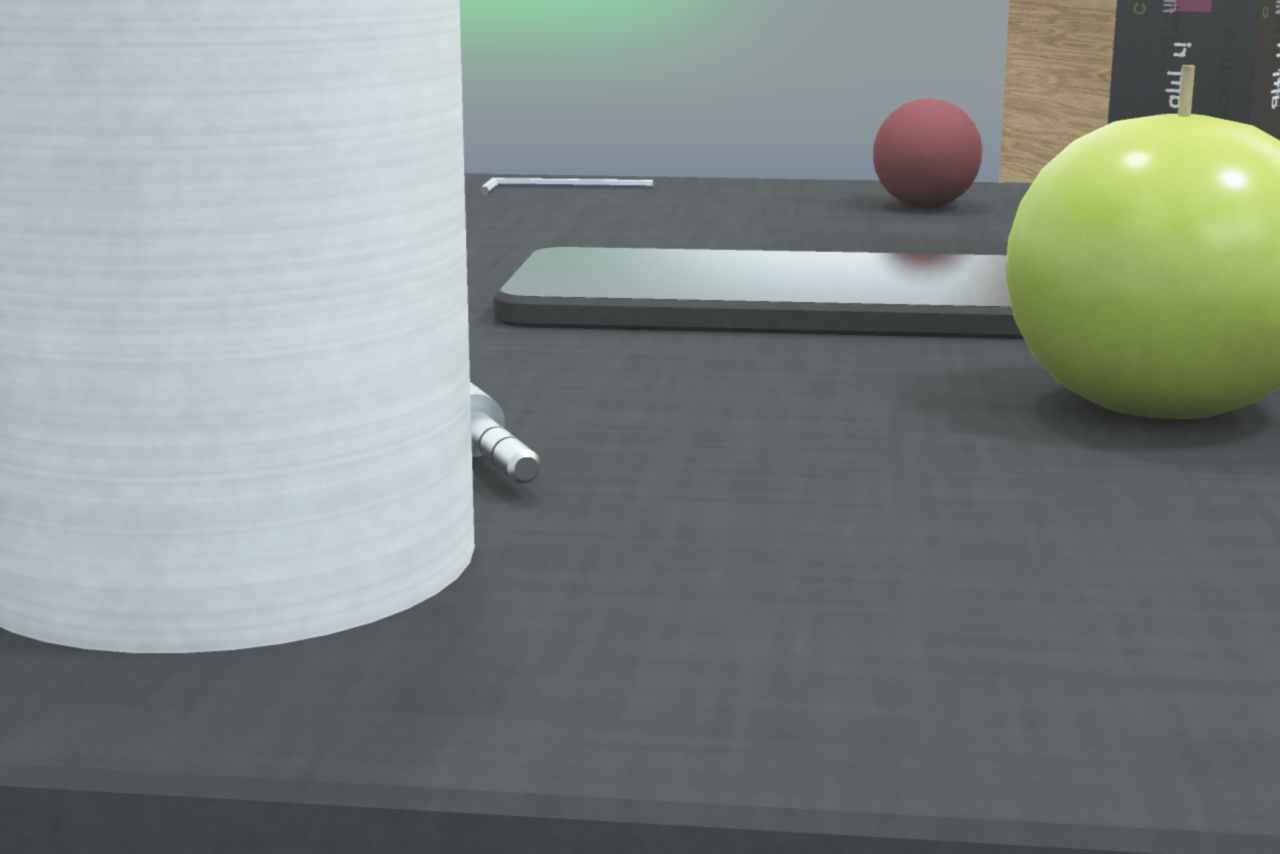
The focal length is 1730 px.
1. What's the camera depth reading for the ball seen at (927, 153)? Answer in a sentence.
The picture puts the ball seen at (927, 153) at a depth of 61.7cm.
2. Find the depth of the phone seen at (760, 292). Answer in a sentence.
The depth of the phone seen at (760, 292) is 45.0cm.
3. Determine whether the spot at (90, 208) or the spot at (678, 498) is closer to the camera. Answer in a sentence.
Between the spot at (90, 208) and the spot at (678, 498), the one more in the foreground is the spot at (90, 208).
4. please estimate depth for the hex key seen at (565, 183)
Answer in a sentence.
Looking through the camera, the hex key seen at (565, 183) is about 68.8cm away.
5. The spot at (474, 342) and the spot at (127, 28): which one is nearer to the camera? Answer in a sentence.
Of the spot at (474, 342) and the spot at (127, 28), the lower depth value goes to the spot at (127, 28).
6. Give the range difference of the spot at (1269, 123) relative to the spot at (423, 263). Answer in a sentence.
The offset in depth of the spot at (1269, 123) relative to the spot at (423, 263) is 23.6cm.
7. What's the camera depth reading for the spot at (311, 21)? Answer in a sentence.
From the viewpoint of this photo, the spot at (311, 21) is 23.0cm away.
